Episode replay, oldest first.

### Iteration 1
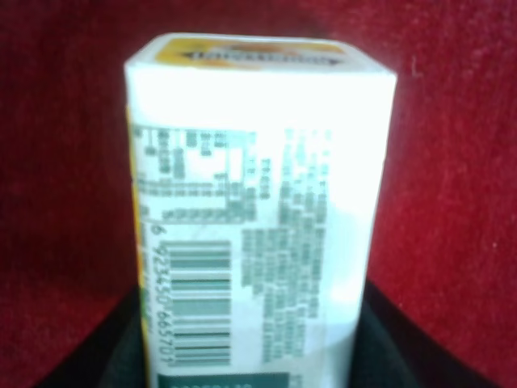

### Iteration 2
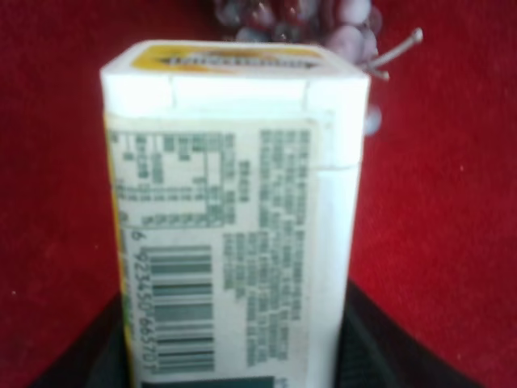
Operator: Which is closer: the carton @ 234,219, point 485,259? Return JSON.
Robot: {"value": "carton @ 234,219"}
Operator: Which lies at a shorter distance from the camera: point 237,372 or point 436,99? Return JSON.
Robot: {"value": "point 237,372"}
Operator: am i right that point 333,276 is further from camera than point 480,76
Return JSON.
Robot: {"value": false}
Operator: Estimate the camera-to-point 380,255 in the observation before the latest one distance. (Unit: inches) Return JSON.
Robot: {"value_in": 5.4}
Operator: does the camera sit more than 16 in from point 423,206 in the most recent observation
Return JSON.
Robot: {"value": false}
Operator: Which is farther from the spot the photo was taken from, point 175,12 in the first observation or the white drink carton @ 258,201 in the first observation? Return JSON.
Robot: {"value": "point 175,12 in the first observation"}
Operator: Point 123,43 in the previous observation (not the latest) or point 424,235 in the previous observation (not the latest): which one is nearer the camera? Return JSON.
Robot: {"value": "point 123,43 in the previous observation (not the latest)"}
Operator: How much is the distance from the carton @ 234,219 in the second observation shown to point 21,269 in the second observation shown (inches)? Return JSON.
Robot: {"value_in": 10.0}
